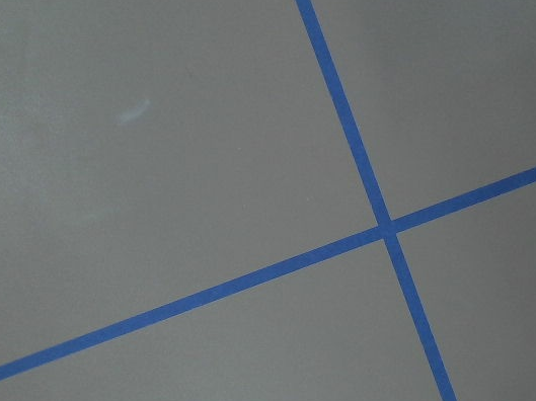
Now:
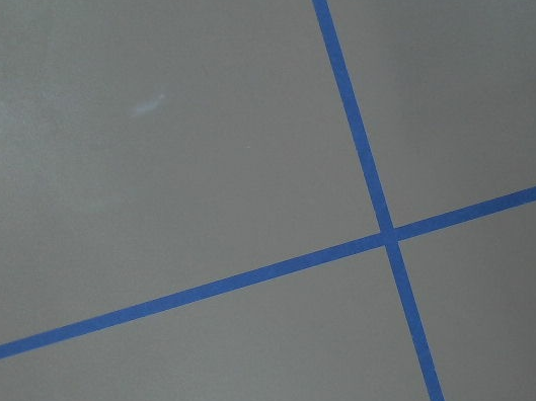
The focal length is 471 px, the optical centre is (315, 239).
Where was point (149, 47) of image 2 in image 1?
[130, 52]
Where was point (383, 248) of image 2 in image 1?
[382, 241]
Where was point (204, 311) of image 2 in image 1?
[205, 316]
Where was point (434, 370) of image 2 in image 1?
[440, 359]
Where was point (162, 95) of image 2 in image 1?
[147, 101]
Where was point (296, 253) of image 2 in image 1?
[294, 252]
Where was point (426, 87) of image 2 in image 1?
[414, 75]
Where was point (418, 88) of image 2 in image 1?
[407, 77]
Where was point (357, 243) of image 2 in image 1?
[355, 238]
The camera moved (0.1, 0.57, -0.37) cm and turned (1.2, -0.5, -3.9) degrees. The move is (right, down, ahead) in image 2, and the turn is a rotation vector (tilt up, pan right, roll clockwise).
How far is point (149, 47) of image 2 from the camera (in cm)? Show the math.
In image 1: (130, 52)
Lens distortion: small
Corrected for the turn = (130, 52) rotated by (-1.2, 0.5, 3.9) degrees = (149, 52)
Shift in y = 52 - 47 = 5 px, too small to triangulate
Depth by eye ≈ 34.7 cm
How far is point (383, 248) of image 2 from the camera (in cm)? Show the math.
In image 1: (382, 241)
Lens distortion: small
Corrected for the turn = (382, 241) rotated by (-1.2, 0.5, 3.9) degrees = (386, 256)
Shift in y = 256 - 248 = 8 px, too small to triangulate
Depth by eye ≈ 34.9 cm
